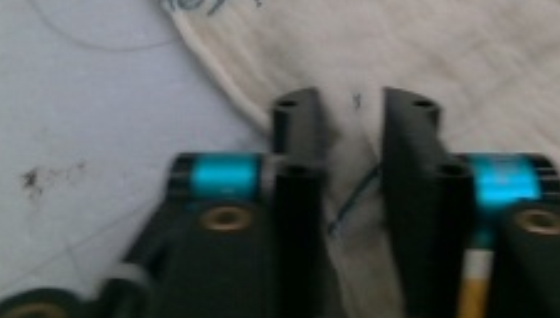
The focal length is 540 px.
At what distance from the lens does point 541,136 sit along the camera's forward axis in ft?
0.34

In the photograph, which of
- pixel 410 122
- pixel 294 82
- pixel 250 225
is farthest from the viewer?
pixel 294 82

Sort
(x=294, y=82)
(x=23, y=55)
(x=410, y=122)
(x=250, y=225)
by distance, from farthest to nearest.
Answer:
(x=23, y=55) → (x=294, y=82) → (x=410, y=122) → (x=250, y=225)

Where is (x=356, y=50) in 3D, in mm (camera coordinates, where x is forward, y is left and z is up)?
(114, -17, 24)

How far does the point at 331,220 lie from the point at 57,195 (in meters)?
0.06

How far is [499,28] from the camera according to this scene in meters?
0.12

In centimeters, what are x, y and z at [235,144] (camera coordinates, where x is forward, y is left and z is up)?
(10.9, 0.9, 0.3)

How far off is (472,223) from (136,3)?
0.10 m

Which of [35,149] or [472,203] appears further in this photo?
[35,149]

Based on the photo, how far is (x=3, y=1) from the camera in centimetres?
13.5

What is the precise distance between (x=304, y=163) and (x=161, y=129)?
2.16 inches

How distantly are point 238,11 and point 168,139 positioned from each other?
0.108ft

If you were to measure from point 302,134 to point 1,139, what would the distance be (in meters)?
0.07

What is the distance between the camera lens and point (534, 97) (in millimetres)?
108

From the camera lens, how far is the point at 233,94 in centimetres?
11.3

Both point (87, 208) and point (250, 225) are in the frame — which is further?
point (87, 208)

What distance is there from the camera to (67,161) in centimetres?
11.7

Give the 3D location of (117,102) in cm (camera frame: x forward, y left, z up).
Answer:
(12.3, 3.7, 1.3)

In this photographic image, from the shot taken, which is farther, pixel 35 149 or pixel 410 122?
pixel 35 149

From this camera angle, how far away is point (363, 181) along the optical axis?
0.10 metres

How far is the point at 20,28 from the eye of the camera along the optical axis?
13.2 centimetres

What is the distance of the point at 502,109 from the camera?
0.11 m

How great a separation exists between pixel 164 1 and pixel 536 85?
0.298 feet
